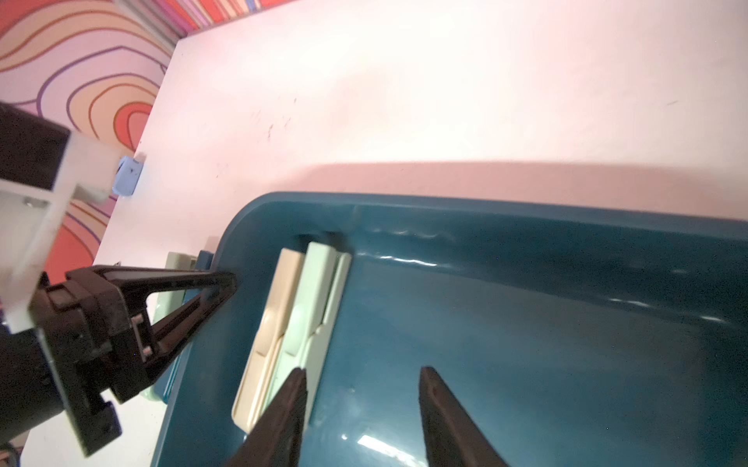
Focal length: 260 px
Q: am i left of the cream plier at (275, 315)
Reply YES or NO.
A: NO
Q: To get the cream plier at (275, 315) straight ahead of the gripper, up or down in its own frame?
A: down
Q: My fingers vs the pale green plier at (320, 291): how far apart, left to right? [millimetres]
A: left: 35 mm
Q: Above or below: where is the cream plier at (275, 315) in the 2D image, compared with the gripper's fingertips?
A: above
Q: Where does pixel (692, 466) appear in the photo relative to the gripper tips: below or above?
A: below
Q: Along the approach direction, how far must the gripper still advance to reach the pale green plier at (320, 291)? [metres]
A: ~0.101 m
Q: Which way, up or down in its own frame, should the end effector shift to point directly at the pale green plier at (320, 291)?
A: down
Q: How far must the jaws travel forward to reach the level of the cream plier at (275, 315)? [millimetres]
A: ~98 mm
